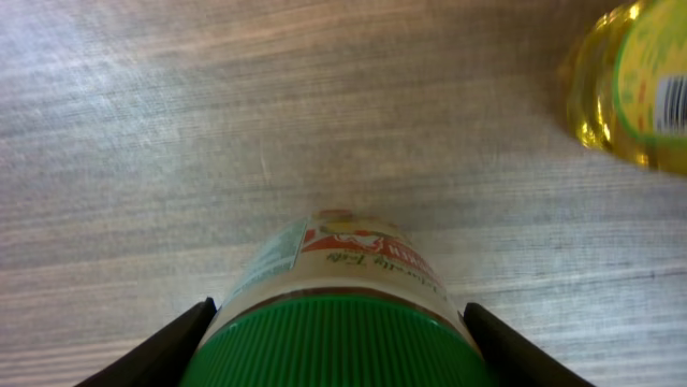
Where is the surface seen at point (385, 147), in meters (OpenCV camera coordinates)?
(0.020, -0.020, 0.155)

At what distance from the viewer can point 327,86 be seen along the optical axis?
149 millimetres

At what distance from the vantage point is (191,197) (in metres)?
0.16

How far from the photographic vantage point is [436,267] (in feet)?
0.55

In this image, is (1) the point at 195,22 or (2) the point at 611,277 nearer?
(1) the point at 195,22

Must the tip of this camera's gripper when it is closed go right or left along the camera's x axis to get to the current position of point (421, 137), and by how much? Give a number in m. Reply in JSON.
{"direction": "right", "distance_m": 0.036}

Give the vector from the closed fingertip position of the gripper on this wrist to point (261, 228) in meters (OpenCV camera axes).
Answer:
(-0.037, -0.018, 0.071)

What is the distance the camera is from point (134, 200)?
0.17 meters

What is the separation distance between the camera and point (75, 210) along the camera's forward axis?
0.17m

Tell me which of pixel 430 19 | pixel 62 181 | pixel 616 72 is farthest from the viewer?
pixel 62 181

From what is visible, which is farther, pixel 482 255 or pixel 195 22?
pixel 482 255

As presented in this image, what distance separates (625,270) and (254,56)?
0.648 ft

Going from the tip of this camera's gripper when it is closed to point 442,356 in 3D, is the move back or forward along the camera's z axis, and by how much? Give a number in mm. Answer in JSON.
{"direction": "back", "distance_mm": 33}

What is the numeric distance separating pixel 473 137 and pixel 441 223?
0.136ft

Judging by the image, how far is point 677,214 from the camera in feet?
0.52

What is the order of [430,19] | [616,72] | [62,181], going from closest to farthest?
[616,72] → [430,19] → [62,181]

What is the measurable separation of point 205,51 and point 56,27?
0.07 m

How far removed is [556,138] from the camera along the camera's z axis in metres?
0.15

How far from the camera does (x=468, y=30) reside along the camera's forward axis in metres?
0.14

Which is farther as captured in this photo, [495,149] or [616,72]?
[495,149]

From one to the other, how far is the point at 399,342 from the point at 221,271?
13.2cm

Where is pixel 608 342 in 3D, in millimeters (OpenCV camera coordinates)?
(136, 76, 174)

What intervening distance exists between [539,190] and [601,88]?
0.161 feet

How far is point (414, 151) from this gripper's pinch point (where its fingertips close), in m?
0.09

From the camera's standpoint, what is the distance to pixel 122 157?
16.0 centimetres

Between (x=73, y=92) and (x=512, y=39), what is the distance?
19.1 cm

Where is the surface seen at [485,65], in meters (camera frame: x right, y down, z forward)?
(0.061, -0.053, 0.145)
